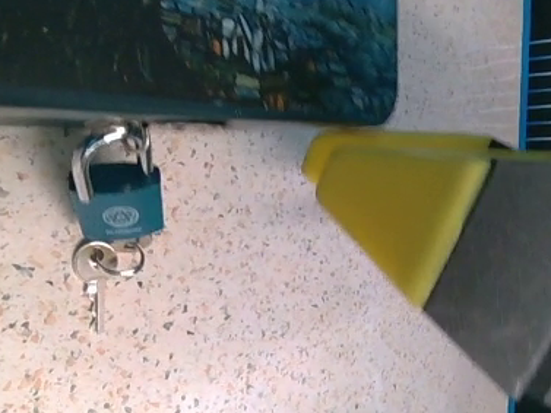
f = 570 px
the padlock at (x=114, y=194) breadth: 1 inch.
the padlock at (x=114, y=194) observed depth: 6 inches.
